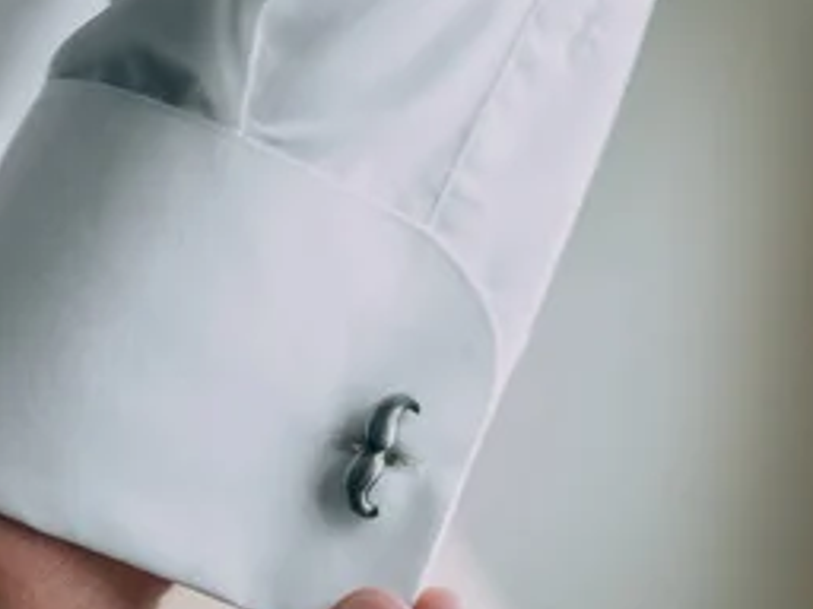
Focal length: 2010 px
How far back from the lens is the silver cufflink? 13.3 in
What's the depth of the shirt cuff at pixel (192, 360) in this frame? 12.9 in
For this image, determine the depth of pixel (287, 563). 13.5 in
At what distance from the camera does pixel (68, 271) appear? 12.8 in
